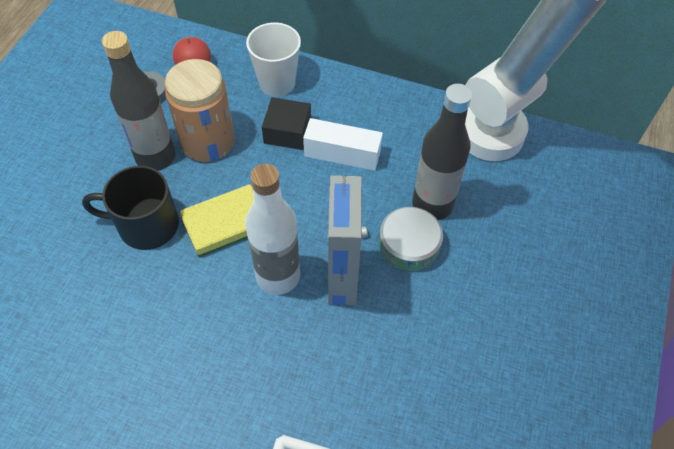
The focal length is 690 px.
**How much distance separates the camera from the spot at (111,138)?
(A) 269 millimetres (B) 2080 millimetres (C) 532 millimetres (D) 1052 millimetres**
D

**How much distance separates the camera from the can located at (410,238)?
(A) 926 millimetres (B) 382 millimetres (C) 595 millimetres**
A

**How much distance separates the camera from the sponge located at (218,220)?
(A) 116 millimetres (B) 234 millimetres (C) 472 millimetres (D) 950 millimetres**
D

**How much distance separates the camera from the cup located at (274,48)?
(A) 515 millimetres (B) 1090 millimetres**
B

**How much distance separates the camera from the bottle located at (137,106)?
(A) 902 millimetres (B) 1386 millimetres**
A

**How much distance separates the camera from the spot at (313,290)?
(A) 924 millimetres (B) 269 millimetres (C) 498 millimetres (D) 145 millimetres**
A

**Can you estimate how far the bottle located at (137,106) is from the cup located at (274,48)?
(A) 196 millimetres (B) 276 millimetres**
B

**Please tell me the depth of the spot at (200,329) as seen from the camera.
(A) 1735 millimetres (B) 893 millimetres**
B

